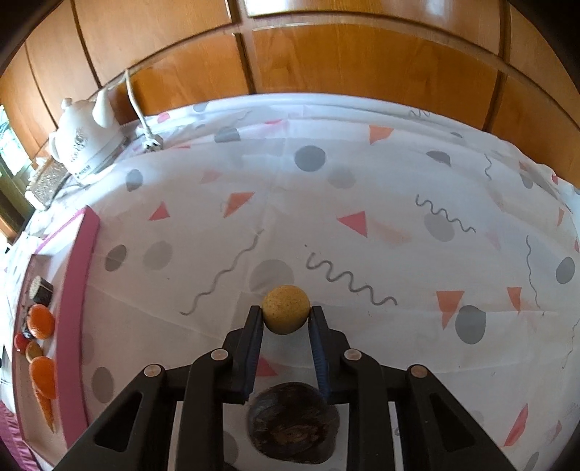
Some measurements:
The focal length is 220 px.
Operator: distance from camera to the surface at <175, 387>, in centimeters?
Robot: 6.1
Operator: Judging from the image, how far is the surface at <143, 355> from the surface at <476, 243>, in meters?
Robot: 0.280
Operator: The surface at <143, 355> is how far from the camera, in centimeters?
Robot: 12.3
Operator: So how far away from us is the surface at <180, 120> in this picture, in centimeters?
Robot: 31.0
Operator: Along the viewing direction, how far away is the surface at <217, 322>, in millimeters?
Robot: 135
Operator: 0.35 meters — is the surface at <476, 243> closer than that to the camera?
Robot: yes
